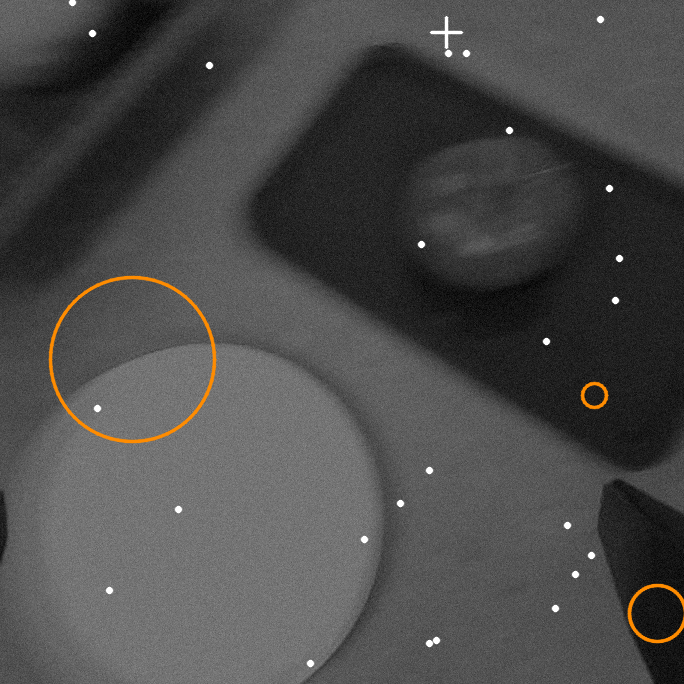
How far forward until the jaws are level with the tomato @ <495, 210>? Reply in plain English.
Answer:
The forward offset of the tomato @ <495, 210> from the gripper's fingertips along the approach axis is 11.1 inches.
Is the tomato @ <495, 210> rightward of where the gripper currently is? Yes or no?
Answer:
yes
